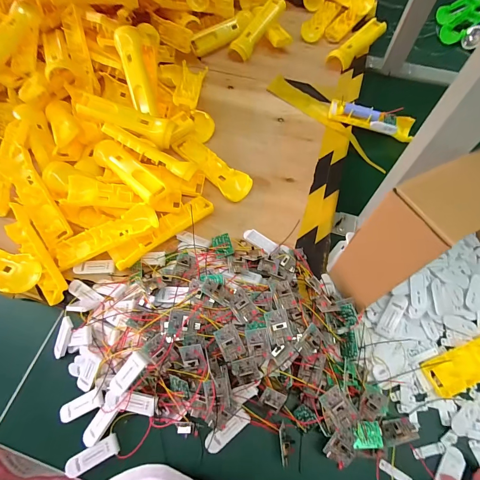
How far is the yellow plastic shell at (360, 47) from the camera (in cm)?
63.4
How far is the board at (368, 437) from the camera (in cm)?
33.1
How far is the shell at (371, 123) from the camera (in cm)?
54.1
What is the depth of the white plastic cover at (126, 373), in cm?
32.7
